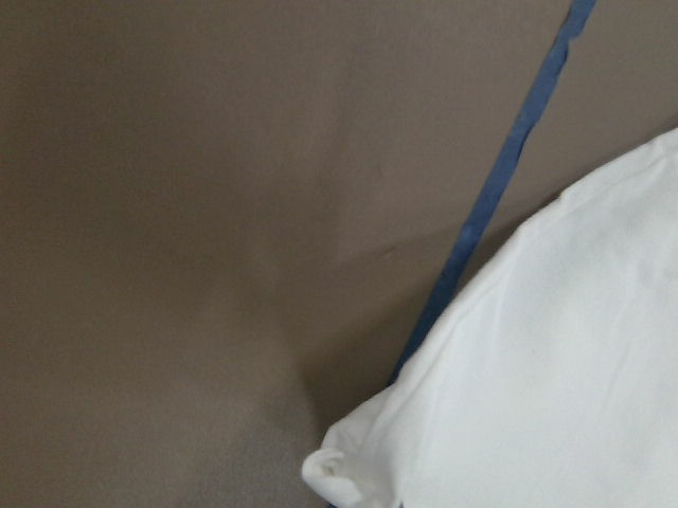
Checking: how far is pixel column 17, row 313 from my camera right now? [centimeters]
14.6 cm
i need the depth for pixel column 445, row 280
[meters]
0.189 m
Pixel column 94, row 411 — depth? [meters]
0.159 m
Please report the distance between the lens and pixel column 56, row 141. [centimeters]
14.1 cm
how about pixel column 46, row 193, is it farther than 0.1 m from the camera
Yes
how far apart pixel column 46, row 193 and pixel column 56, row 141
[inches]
0.6 in
